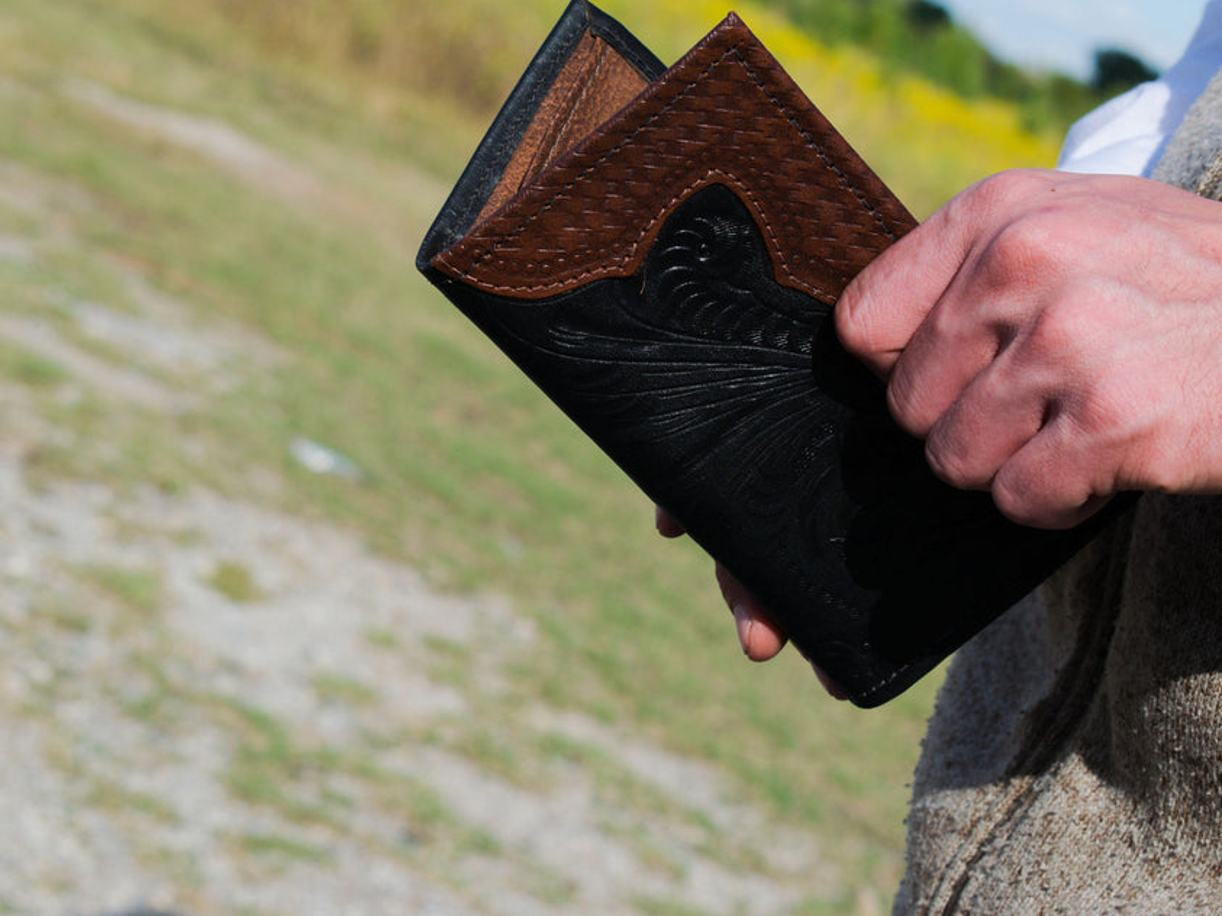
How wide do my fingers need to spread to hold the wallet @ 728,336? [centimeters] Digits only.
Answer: 10.5
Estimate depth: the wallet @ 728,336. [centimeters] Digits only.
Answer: 61.9
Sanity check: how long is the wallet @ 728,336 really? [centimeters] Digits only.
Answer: 19.5
